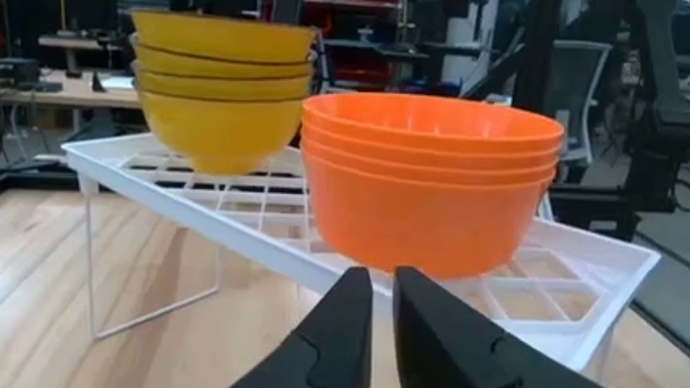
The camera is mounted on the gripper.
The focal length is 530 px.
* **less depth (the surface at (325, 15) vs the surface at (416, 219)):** The surface at (416, 219)
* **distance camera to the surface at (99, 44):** 356.6 cm
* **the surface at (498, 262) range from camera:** 22.6 cm
